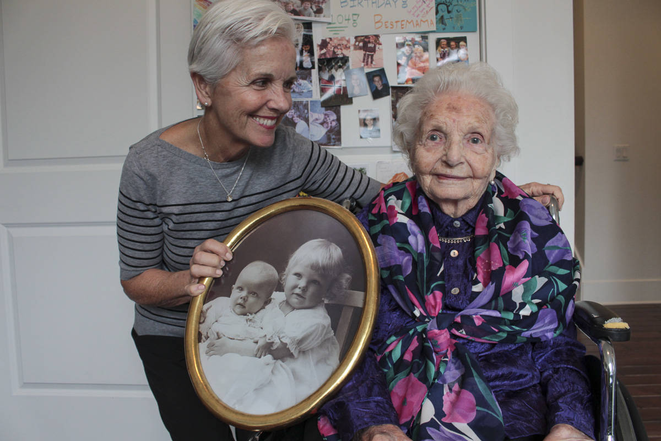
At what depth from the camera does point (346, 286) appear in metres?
0.99

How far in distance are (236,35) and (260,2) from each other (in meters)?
0.11

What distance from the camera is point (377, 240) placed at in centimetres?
121

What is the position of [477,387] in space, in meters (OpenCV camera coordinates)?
(0.32, 0.36, 1.01)

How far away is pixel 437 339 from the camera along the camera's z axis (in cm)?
107

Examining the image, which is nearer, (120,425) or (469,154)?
(469,154)

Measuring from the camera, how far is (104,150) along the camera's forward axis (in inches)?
78.9

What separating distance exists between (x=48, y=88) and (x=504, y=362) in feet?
6.77

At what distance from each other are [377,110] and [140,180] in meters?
1.00

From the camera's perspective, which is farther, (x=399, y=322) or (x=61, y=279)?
(x=61, y=279)

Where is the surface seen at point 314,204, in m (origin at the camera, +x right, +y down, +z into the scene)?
(-0.04, -0.04, 1.09)

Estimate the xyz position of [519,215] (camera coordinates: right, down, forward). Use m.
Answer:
(0.47, -0.01, 1.16)

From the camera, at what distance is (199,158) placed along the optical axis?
4.31ft

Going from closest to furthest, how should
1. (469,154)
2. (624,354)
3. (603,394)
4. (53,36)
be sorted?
(603,394)
(469,154)
(53,36)
(624,354)

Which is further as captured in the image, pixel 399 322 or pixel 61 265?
pixel 61 265

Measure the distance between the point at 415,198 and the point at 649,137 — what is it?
4.01 metres

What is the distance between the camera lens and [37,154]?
204 cm

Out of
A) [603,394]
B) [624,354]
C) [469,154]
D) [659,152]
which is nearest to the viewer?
[603,394]

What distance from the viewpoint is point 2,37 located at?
204cm

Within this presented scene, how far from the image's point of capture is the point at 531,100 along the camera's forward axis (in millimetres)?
1836

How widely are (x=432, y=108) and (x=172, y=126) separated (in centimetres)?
77

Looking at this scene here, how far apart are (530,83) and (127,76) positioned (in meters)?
1.64

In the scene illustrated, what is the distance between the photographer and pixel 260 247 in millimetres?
1110
